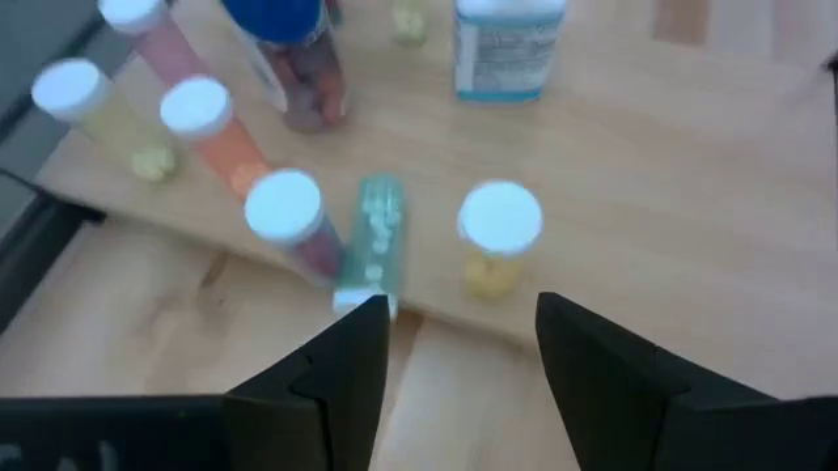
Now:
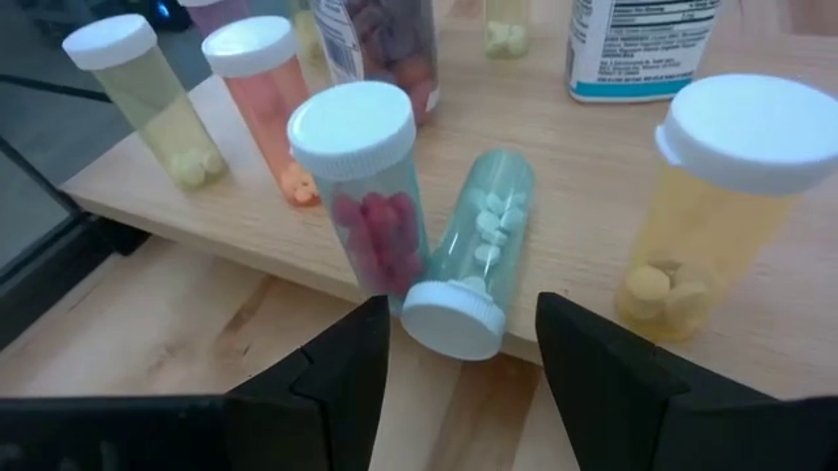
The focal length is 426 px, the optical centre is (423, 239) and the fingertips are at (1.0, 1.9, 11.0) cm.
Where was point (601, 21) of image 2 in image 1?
[470, 55]
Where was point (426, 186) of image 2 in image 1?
[341, 181]
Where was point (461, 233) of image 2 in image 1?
[362, 235]
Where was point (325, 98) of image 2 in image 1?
[264, 190]
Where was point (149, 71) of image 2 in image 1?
[110, 110]
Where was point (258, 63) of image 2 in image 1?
[207, 134]
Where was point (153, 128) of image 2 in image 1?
[114, 143]
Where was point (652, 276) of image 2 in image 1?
[478, 266]
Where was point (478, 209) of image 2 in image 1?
[370, 215]
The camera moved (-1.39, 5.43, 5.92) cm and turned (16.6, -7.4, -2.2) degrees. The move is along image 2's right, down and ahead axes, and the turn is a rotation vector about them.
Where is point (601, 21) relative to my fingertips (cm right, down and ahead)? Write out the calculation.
Match in image 1: (470, 55)
Lens distortion: small
With the camera's turn undone = (470, 55) rotated by (-16.6, 7.4, 2.2) degrees = (526, 189)
Disparity in y = 189 - 21 = 168 px
Pixels from centre = 189 - 239 = -50 px
Depth = (focal length * move down - pixels from centre * move ahead) / disparity = (426 * 5.43 - (-50) * 5.92) / 168 = (2313.18 - (-296)) / 168 = 2609.18 / 168 = 15.5 cm
Right of the camera: about 6.6 cm
Down from the camera: about -8.1 cm
From the fingertips = (right, down, depth) - fingertips = (6.6, -8.1, 15.5) - (1.0, 1.9, 11.0) = (5.6, -10.0, 4.5) cm
Between the fingers? no
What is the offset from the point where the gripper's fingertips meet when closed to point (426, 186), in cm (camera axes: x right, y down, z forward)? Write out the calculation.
Match in image 1: (341, 181)
Lens distortion: small
With the camera's turn undone = (341, 181) rotated by (-16.6, 7.4, 2.2) degrees = (397, 303)
Disparity in y = 303 - 186 = 117 px
Pixels from centre = 303 - 239 = 64 px
Depth = (focal length * move down - pixels from centre * move ahead) / disparity = (426 * 5.43 - 64 * 5.92) / 117 = (2313.18 - 378.88) / 117 = 1934.3 / 117 = 16.5 cm
Right of the camera = (x - centre x) * depth / focal length = (426 - 423) * 16.5 / 426 = 0.1 cm
Down from the camera = (y - centre y) * depth / focal length = (186 - 239) * 16.5 / 426 = -2.1 cm
From the fingertips = (right, down, depth) - fingertips = (0.1, -2.1, 16.5) - (1.0, 1.9, 11.0) = (-0.9, -4.0, 5.5) cm
Between the fingers? no
